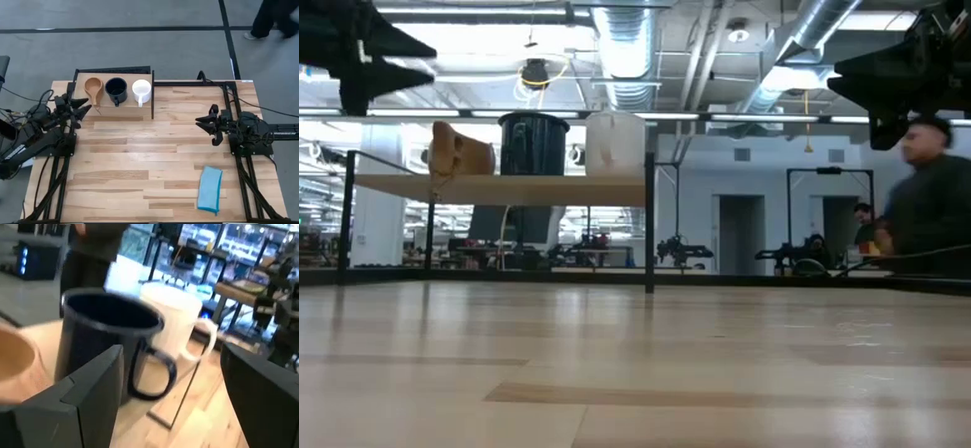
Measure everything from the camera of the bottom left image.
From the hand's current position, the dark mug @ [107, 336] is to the left.
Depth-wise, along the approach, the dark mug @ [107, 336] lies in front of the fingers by 87 mm.
